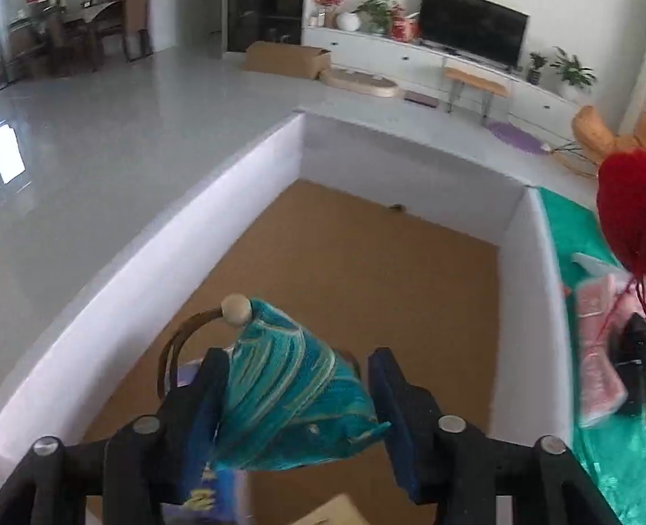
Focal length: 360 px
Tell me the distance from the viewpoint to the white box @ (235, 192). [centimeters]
The white box @ (235, 192) sits 34.8 centimeters from the camera.
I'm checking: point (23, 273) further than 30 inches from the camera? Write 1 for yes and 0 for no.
1
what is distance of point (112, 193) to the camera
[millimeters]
Point (112, 193) has a depth from the camera of 1502 millimeters.
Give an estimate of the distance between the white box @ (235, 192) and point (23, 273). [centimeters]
The straight-line distance between the white box @ (235, 192) and point (23, 273) is 137.1 centimeters.
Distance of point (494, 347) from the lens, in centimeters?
The distance between the lens and point (494, 347) is 33.2 centimeters.
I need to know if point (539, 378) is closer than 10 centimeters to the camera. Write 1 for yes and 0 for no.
0
